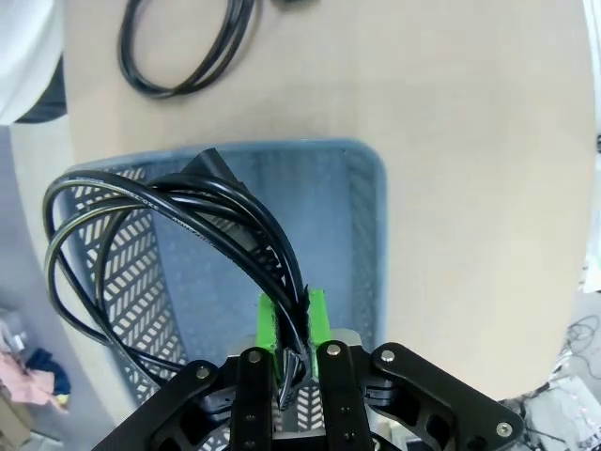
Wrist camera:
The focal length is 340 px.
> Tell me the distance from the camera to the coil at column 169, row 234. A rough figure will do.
13 inches
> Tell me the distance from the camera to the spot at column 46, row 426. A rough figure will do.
80 inches
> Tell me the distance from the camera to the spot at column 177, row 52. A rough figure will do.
11 inches
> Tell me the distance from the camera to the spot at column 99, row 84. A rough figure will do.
11 inches
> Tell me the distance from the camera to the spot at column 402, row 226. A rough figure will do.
13 inches
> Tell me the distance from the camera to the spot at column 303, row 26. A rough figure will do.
11 inches
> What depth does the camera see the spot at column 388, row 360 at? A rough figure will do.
4 inches
